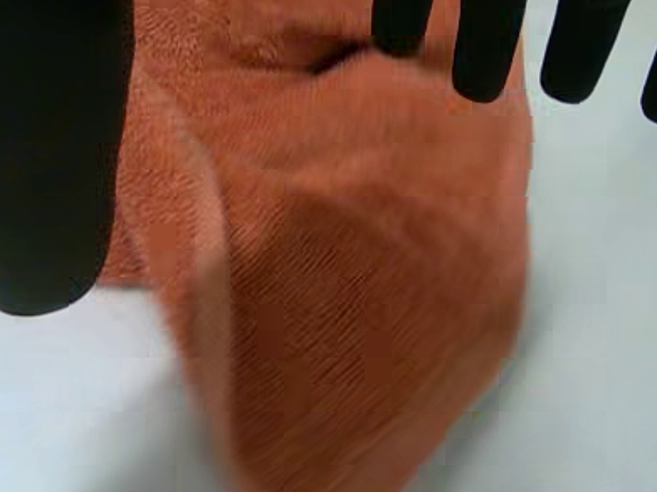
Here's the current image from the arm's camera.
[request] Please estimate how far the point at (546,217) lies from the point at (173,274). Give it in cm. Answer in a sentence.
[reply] The distance separating the point at (546,217) and the point at (173,274) is roughly 17.0 cm.
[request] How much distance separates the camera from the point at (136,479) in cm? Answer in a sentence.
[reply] From the lens, the point at (136,479) is about 18.9 cm away.
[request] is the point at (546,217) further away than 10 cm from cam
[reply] Yes.
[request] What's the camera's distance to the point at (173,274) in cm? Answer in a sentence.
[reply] The point at (173,274) is at a depth of 21.1 cm.
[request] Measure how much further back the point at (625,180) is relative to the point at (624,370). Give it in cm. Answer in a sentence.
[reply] From the viewpoint, the point at (625,180) is farther than the point at (624,370) by approximately 7.6 cm.
